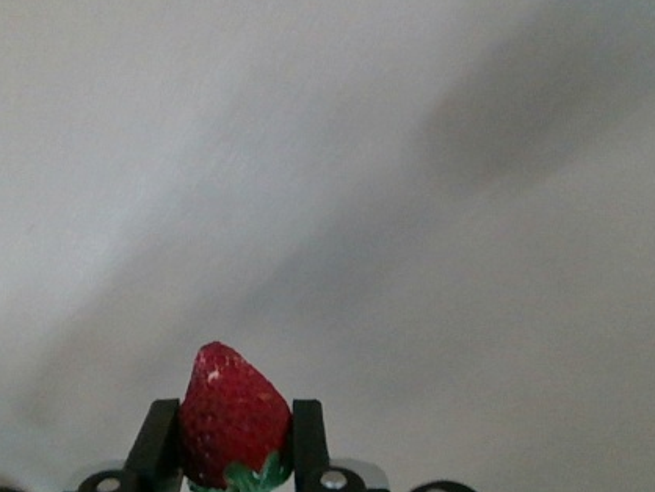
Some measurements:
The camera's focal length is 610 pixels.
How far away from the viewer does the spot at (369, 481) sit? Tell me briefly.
314 mm from the camera.

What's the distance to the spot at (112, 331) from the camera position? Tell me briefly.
That's 313 mm.

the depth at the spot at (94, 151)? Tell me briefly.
Looks like 265 mm.

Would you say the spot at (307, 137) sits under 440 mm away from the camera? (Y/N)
Y

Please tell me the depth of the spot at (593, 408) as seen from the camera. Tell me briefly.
Roughly 270 mm.

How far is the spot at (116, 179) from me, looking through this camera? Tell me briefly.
Estimated at 269 mm.

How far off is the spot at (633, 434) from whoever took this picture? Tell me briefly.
The spot at (633, 434) sits about 271 mm away.

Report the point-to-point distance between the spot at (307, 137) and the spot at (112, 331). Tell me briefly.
I'd say 155 mm.

